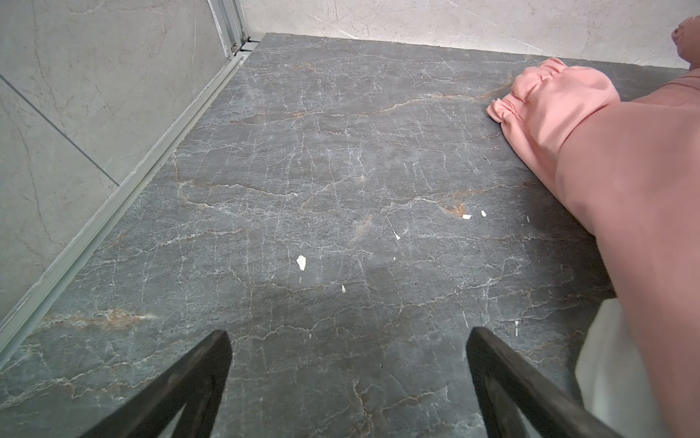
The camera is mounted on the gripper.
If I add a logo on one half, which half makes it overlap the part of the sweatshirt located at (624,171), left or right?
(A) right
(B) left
A
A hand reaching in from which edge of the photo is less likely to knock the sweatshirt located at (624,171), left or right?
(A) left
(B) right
A
